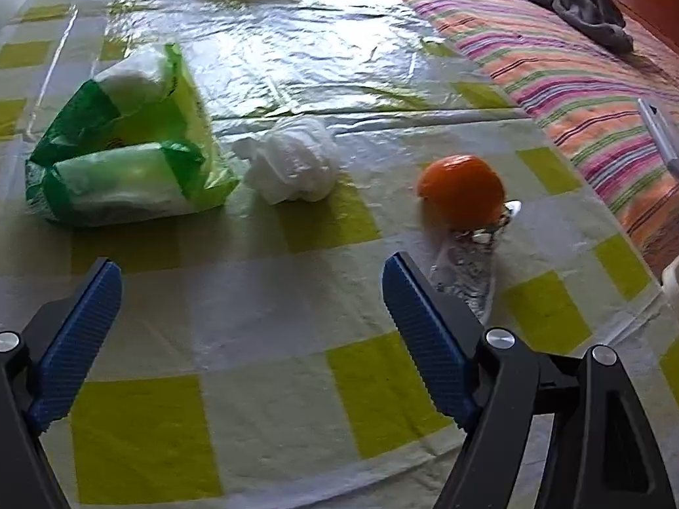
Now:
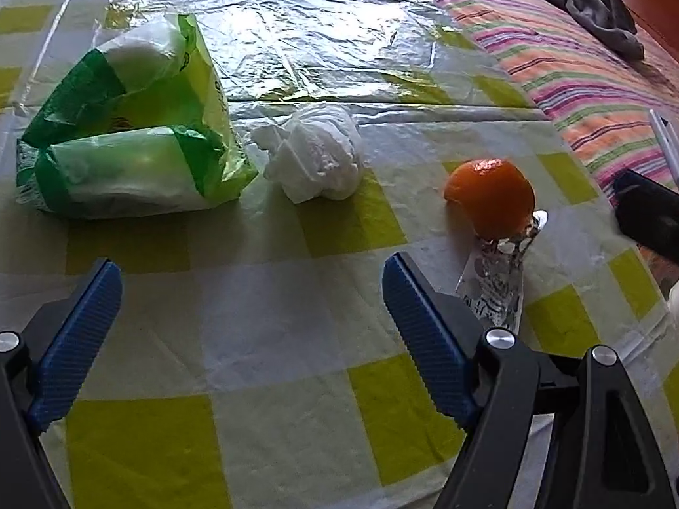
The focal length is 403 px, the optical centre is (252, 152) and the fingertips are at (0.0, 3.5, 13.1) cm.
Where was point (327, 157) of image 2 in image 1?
[298, 162]
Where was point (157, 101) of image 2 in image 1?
[148, 121]
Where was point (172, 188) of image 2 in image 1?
[161, 196]
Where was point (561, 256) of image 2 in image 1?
[541, 244]
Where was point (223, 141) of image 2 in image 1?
[203, 152]
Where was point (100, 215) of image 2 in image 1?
[99, 223]
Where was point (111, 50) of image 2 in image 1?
[105, 79]
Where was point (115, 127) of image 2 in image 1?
[110, 145]
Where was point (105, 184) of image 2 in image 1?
[102, 194]
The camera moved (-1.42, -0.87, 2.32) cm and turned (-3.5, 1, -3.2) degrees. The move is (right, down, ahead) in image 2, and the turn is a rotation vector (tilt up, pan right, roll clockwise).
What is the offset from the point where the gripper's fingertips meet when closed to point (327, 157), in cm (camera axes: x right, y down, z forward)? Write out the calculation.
Same point in image 1: (298, 162)
Lens distortion: small
With the camera's turn undone = (298, 162) rotated by (3.5, -1, 3.2) degrees = (291, 140)
Disparity in x = 291 − 327 = -36 px
Pixels from centre = 291 − 252 = 39 px
Depth = (focal length × move right − pixels from centre × move ahead) / disparity = (403 × (-1.42) − 39 × 2.32) / (-36) = (-572.26 − 90.48) / (-36) = -662.74 / (-36) = 18.4 cm
Right of the camera = (x − centre x) × depth / focal length = (327 − 252) × 18.4 / 403 = 3.4 cm
Down from the camera = (y − centre y) × depth / focal length = (157 − 152) × 18.4 / 403 = 0.2 cm
Offset = (right, down, depth) − fingertips = (3.4, 0.2, 18.4) − (0.0, 3.5, 13.1) = (3.4, -3.3, 5.3) cm
Is that point where the fingertips would close? no
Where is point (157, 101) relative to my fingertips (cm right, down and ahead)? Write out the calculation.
Same point in image 1: (148, 121)
Lens distortion: small
With the camera's turn undone = (148, 121) rotated by (3.5, -1, 3.2) degrees = (142, 90)
Disparity in x = 142 − 157 = -15 px
Pixels from centre = 142 − 252 = -110 px
Depth = (focal length × move right − pixels from centre × move ahead) / disparity = (403 × (-1.42) − (-110) × 2.32) / (-15) = (-572.26 − (-255.2)) / (-15) = -317.06 / (-15) = 21.1 cm
Right of the camera = (x − centre x) × depth / focal length = (157 − 252) × 21.1 / 403 = -5.0 cm
Down from the camera = (y − centre y) × depth / focal length = (101 − 152) × 21.1 / 403 = -2.7 cm
Offset = (right, down, depth) − fingertips = (-5.0, -2.7, 21.1) − (0.0, 3.5, 13.1) = (-5.0, -6.2, 8.0) cm
Is that point where the fingertips would close? no
